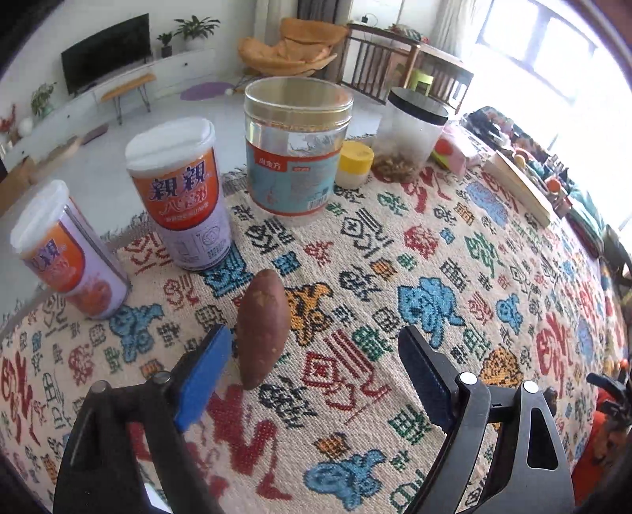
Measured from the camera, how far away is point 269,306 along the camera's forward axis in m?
0.148

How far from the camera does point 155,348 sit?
161 millimetres

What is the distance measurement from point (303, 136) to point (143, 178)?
4.56 inches

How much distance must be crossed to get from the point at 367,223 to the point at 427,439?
225 mm

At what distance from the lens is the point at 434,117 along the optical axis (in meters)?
0.227

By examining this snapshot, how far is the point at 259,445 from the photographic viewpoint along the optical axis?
0.137m

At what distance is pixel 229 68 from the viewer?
1727mm

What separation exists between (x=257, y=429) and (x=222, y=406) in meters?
0.031

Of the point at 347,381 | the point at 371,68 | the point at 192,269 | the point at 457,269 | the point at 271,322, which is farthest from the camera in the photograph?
the point at 371,68

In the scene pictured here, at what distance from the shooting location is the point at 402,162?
0.979ft

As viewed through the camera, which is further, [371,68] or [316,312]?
[371,68]

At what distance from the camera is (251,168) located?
0.199 meters

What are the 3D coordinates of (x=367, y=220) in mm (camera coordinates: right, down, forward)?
(61, -47, 265)

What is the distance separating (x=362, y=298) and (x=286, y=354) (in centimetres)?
8.3

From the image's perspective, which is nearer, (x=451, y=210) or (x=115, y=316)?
(x=115, y=316)

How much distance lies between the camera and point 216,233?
0.181 metres

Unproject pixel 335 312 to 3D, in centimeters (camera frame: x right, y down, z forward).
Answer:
(1.9, 4.3, 20.2)

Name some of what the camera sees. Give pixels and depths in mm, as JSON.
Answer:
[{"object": "patterned tablecloth", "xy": [435, 245], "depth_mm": 260}]
